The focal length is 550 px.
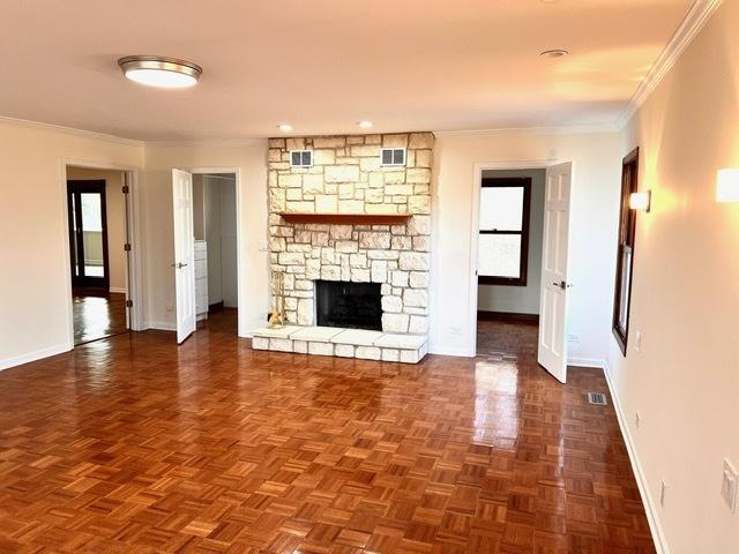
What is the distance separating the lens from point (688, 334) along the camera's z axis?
2.13m

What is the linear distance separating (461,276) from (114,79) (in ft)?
11.8

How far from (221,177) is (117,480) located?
562 centimetres

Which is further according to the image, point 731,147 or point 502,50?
point 502,50

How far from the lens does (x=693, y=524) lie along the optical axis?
1911 millimetres

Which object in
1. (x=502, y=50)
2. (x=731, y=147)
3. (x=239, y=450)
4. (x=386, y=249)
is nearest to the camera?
(x=731, y=147)

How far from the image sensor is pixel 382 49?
2.74 m

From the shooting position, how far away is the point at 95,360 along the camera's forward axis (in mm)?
5371

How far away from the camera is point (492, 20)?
2.33 metres

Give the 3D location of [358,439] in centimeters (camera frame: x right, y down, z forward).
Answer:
(-7, 106, 355)

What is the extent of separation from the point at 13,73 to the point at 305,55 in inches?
72.5

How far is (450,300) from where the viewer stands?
568 centimetres

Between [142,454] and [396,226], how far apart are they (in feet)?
10.9

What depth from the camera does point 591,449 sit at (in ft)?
11.2

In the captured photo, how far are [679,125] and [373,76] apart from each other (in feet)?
5.54

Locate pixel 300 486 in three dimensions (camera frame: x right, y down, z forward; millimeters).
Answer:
(-369, 1125, 2932)

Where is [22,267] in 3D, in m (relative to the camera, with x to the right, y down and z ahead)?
(-3.29, -0.09, 5.18)

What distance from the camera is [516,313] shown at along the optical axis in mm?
7656

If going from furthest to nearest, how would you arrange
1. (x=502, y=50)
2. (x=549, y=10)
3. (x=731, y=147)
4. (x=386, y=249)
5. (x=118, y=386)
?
(x=386, y=249)
(x=118, y=386)
(x=502, y=50)
(x=549, y=10)
(x=731, y=147)

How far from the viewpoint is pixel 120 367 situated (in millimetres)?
5148

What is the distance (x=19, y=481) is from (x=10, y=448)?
0.53 m

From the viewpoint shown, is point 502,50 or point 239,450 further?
point 239,450
